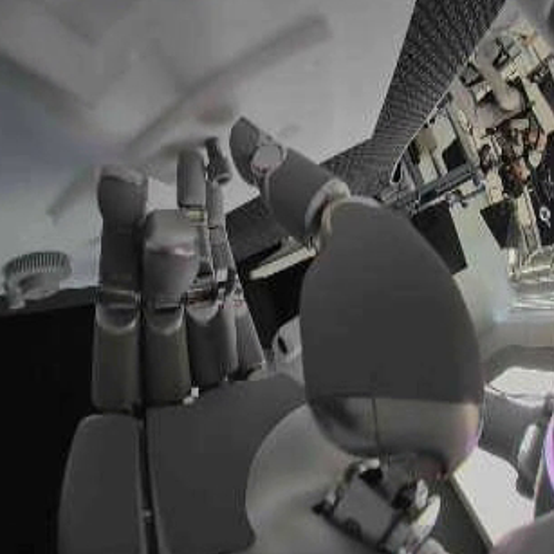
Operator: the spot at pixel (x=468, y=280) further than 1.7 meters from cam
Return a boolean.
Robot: True
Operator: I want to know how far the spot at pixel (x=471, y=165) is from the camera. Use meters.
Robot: 0.924
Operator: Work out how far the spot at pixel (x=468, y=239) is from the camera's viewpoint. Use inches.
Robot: 99.8
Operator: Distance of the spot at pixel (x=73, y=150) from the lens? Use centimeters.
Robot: 7.9
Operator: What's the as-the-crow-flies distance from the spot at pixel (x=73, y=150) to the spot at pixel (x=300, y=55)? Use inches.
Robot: 4.4
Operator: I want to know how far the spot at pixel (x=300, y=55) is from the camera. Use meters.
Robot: 0.089
